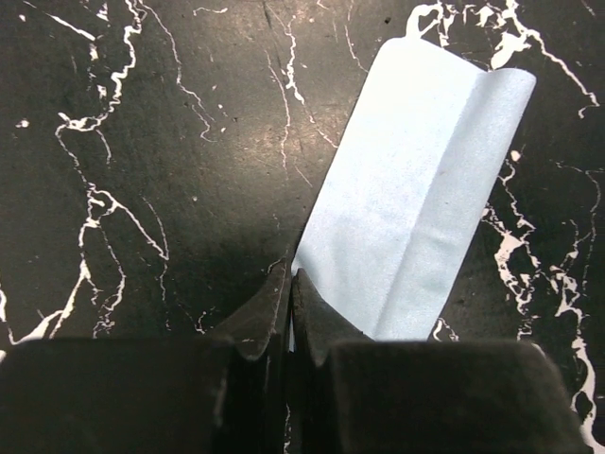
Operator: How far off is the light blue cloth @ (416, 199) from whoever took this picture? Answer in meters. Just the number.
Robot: 0.154
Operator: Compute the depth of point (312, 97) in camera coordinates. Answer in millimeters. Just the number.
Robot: 149
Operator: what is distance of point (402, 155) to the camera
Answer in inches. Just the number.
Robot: 6.0
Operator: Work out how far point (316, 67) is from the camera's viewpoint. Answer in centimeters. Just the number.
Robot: 14.9
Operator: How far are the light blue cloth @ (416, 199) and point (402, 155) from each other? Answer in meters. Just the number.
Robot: 0.019
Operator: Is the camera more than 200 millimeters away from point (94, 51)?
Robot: no
